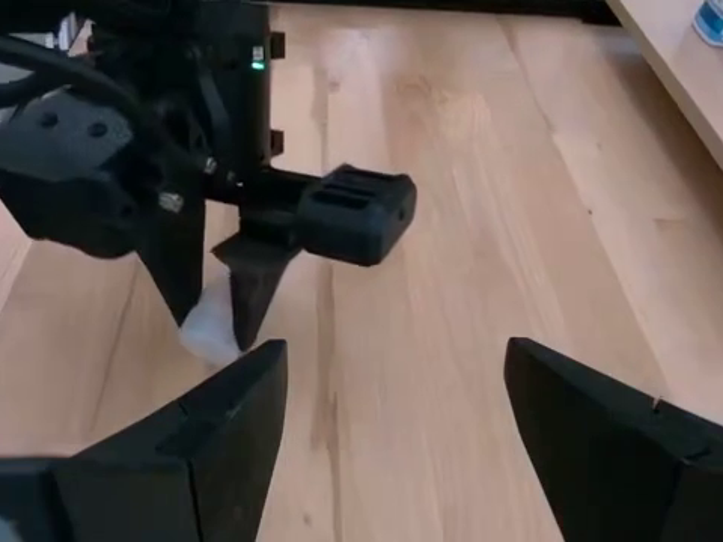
Tell me the distance from the viewpoint to the surface at 11,401. (in millimeters) A rough figure will do.
~235 mm
Tell me the distance from the viewpoint to the surface at 176,47. (in millimeters) A rough figure will do.
~164 mm
Tell me the distance from the viewpoint to the surface at 336,214. (in millimeters) A rough figure will do.
~172 mm
Tell me the distance from the viewpoint to the surface at 640,226. (in millimeters) A rough figure will do.
~353 mm
Tell me the distance from the viewpoint to the surface at 630,268. (in millimeters) A rough figure will do.
~327 mm
Tell me the distance from the viewpoint to the surface at 705,182. (in millimeters) A rough figure will do.
~388 mm
Estimate, in the real 3D scene, the distance from the surface at 336,214 to the surface at 640,226. (in millimeters) A rough figure will do.
~276 mm
